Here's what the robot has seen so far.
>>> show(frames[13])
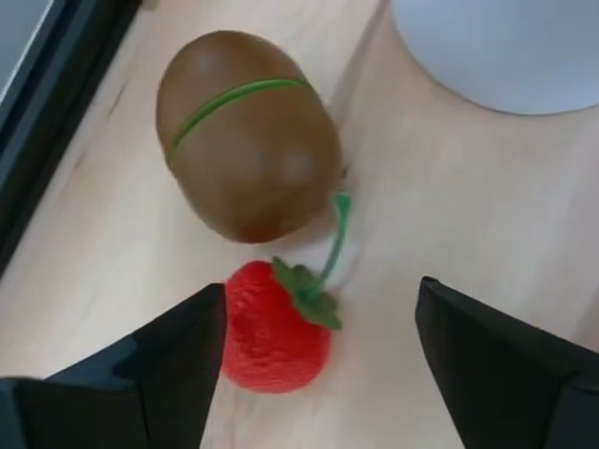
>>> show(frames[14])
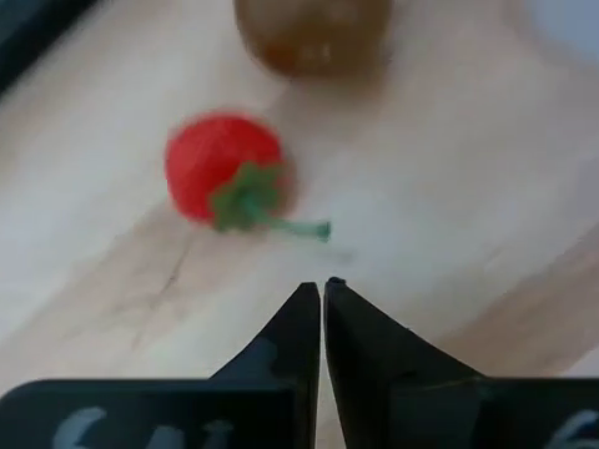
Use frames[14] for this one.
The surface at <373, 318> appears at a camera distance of 8.1 centimeters.
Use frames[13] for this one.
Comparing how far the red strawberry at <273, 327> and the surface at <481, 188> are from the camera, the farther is the surface at <481, 188>.
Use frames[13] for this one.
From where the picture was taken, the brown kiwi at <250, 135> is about 10.6 centimeters away.
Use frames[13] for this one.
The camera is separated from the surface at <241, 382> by 11.3 centimeters.
